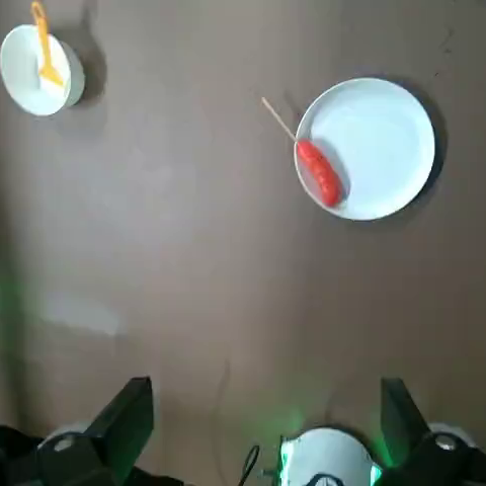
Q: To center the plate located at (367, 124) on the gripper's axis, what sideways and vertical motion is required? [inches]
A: right: 4 inches, up: 7 inches
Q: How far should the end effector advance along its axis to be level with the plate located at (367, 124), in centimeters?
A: 39 centimeters
